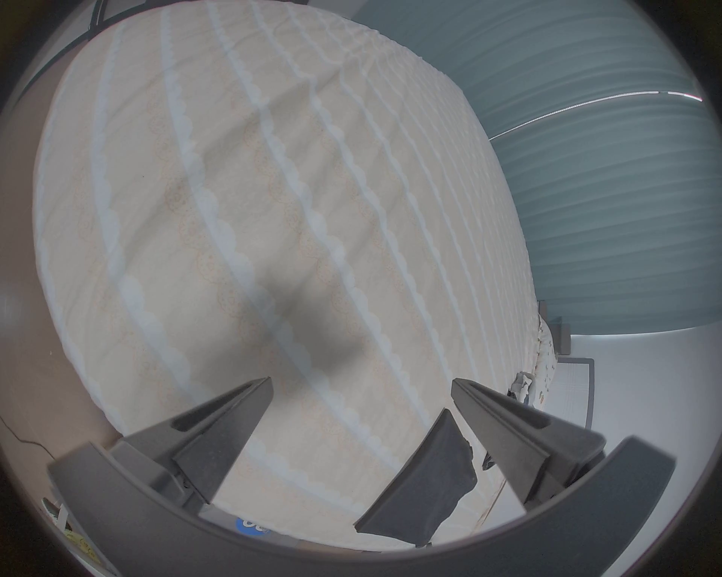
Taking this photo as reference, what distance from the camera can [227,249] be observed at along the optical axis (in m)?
0.120

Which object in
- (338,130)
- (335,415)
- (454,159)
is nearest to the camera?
(335,415)

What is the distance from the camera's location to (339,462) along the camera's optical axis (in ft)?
0.511

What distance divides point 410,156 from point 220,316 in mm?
315

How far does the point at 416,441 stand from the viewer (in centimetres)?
22.6

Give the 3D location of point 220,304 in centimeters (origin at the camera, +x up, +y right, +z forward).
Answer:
(-1.1, -9.5, 11.5)

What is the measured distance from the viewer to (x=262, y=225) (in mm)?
136

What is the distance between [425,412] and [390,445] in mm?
71

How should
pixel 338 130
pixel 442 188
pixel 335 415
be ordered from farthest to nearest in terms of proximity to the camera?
pixel 442 188 > pixel 338 130 > pixel 335 415

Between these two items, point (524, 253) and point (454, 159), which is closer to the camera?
point (454, 159)

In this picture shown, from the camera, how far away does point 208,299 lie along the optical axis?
0.111 metres

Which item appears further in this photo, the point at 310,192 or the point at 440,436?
the point at 440,436

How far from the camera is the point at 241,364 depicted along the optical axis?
120 mm

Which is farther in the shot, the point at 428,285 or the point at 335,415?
the point at 428,285

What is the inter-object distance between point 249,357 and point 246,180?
13.4 centimetres

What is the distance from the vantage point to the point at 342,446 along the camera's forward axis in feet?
0.528

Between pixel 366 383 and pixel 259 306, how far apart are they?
125 millimetres

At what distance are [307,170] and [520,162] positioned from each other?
1507mm

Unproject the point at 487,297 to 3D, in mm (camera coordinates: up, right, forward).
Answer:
(-19, 284, 392)

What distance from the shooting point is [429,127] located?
1.042 feet

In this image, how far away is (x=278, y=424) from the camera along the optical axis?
12.9 cm

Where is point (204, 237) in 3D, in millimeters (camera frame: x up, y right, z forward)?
(35, -107, 110)

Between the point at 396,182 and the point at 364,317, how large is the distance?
17.7 cm
